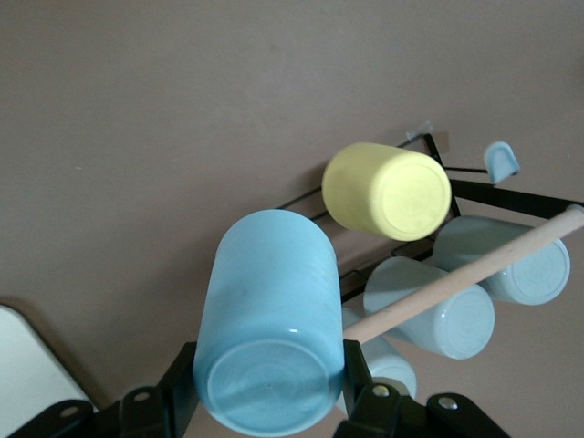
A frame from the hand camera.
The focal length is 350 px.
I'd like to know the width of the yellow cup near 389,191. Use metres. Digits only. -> 0.060
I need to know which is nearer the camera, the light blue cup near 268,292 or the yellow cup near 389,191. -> light blue cup
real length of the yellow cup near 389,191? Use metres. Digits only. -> 0.100
